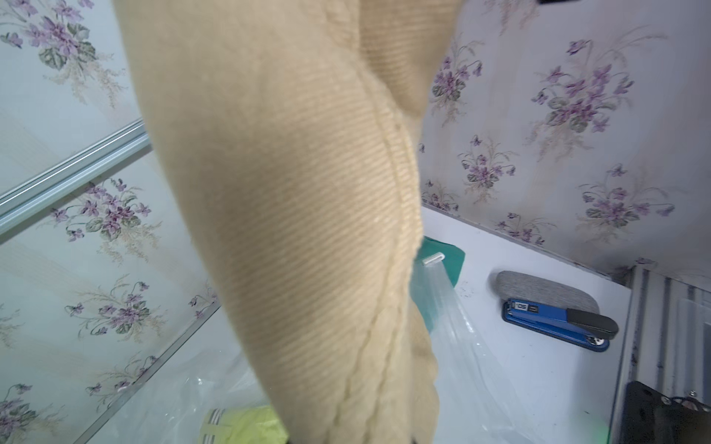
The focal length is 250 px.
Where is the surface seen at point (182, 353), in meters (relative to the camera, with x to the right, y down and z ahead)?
(-0.381, 0.283, 0.561)

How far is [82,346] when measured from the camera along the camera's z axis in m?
0.440

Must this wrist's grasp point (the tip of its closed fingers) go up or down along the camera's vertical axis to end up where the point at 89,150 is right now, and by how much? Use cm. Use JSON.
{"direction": "up", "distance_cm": 14.6}

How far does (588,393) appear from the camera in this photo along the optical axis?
0.395 meters

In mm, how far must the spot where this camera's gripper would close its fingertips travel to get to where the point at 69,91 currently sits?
503

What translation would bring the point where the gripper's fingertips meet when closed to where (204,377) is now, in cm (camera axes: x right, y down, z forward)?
(-30.4, 25.7, 42.1)

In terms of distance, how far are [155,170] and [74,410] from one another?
444mm

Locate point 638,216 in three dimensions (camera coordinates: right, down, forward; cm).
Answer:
(51.8, -0.5, 44.9)

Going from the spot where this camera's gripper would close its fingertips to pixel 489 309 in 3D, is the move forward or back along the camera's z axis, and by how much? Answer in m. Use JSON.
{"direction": "forward", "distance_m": 0.404}

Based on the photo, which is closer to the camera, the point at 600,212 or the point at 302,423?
the point at 302,423

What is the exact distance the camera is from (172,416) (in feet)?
1.578

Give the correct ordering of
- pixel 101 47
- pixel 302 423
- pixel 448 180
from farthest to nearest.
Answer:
pixel 448 180 → pixel 101 47 → pixel 302 423

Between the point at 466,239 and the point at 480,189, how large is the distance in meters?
0.125

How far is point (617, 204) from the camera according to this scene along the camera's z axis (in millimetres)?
457

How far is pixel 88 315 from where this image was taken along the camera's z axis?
434mm

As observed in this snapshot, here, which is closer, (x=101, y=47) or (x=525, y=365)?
(x=101, y=47)

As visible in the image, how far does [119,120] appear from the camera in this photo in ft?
1.268

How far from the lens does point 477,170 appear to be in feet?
1.956

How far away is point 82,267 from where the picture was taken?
408mm

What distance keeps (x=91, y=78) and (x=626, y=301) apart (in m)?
0.948

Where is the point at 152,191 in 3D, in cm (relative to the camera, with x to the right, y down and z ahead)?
(-35.9, -4.7, 44.9)

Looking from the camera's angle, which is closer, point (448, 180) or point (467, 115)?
point (467, 115)

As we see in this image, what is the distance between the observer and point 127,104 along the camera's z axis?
15.29 inches

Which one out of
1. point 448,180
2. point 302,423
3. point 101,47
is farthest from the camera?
point 448,180

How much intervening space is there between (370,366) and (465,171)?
63.3 centimetres

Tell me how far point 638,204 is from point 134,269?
919 mm
